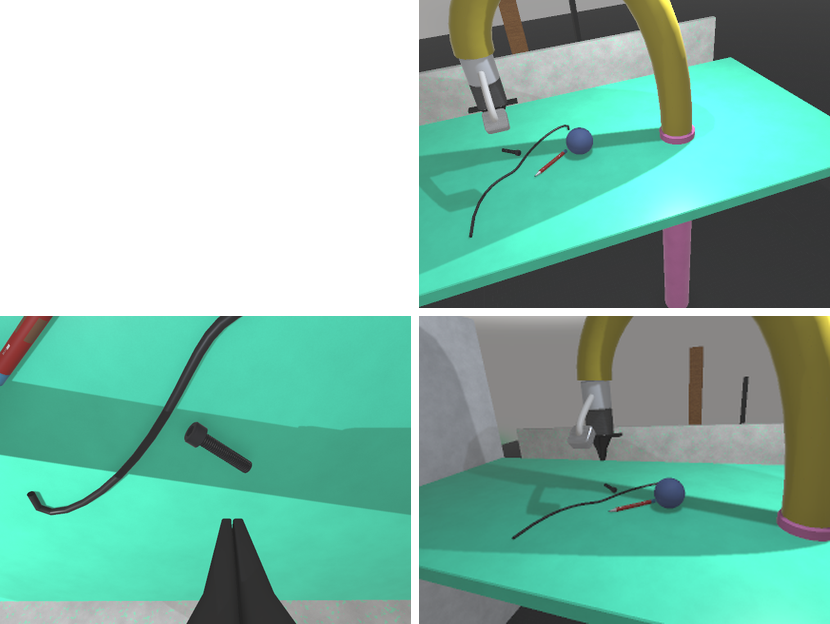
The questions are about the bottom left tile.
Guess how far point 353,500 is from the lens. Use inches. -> 9 in
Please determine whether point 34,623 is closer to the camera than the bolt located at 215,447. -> nope
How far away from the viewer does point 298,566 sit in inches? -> 13 in
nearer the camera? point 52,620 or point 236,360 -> point 236,360
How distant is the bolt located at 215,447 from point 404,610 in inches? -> 22 in
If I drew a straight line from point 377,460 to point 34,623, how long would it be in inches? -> 24 in
